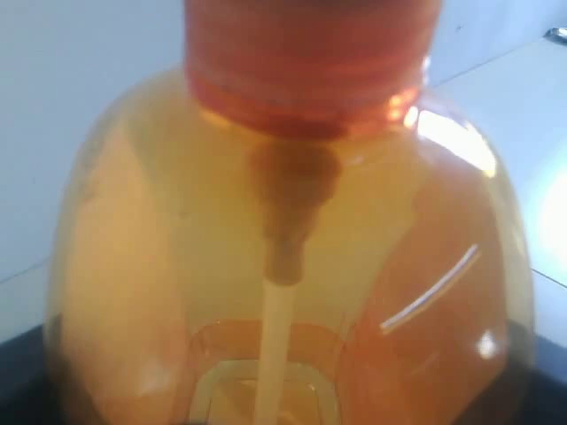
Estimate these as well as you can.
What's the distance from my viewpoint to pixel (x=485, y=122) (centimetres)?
83.0 centimetres

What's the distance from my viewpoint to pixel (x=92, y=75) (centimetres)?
40.6 centimetres

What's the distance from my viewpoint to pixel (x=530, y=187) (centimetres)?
64.9 centimetres

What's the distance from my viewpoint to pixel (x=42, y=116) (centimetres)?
39.2 centimetres

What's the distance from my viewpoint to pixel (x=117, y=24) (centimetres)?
40.1 centimetres

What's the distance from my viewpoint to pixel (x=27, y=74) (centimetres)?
36.6 centimetres

